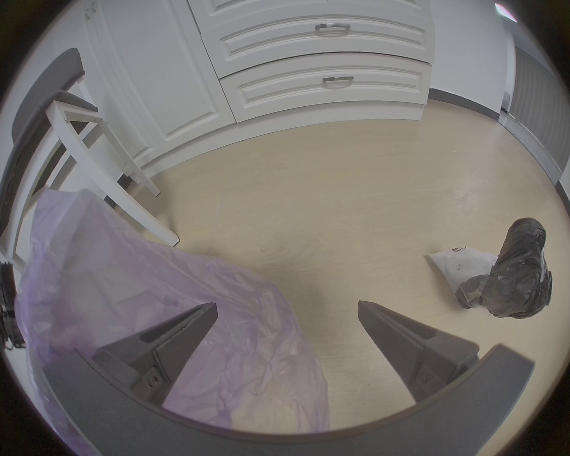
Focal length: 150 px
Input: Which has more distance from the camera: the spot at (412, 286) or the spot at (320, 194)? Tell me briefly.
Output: The spot at (320, 194).
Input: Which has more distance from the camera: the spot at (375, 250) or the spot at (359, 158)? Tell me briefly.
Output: The spot at (359, 158).
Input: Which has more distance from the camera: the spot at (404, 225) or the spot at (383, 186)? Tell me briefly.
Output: The spot at (383, 186).
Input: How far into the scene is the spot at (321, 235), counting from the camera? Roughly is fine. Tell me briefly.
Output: Maybe 27 cm.
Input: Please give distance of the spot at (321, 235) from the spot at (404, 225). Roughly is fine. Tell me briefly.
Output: 16 cm
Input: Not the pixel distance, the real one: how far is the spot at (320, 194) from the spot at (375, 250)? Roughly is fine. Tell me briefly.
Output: Close to 16 cm.
